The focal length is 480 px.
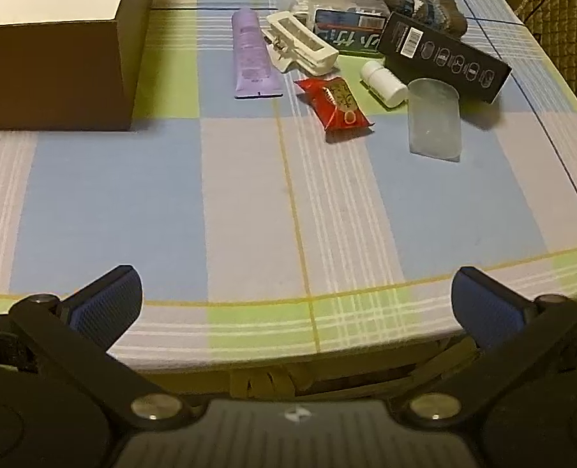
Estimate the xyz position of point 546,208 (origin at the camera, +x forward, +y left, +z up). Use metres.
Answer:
(0.414, -0.250, 0.017)

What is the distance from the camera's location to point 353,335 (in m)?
0.33

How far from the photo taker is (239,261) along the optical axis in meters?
0.35

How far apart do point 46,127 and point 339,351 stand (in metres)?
0.31

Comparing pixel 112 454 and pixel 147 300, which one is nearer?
pixel 112 454

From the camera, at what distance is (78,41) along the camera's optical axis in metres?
0.30

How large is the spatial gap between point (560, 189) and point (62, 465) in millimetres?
492

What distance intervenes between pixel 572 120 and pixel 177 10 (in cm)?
48.7

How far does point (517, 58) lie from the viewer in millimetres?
534

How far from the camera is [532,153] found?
44.9 cm

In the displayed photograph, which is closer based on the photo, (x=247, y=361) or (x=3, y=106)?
(x=247, y=361)

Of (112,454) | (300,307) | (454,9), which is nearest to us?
(112,454)

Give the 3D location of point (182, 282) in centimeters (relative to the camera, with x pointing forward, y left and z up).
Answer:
(33.3, 7.5, -3.5)

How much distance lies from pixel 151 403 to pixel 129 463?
1.3cm

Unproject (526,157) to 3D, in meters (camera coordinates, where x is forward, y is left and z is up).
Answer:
(0.445, -0.247, 0.073)

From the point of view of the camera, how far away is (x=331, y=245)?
1.202ft

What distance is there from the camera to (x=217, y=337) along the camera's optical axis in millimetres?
317

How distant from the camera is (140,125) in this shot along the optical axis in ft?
1.30

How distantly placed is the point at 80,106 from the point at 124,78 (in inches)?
1.91

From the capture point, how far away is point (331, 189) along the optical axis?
1.289 ft

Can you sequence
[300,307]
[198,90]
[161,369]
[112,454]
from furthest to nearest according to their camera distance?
[198,90] > [300,307] > [161,369] > [112,454]

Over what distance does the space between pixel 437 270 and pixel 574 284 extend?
0.462 ft

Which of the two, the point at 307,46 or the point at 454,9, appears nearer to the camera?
the point at 307,46
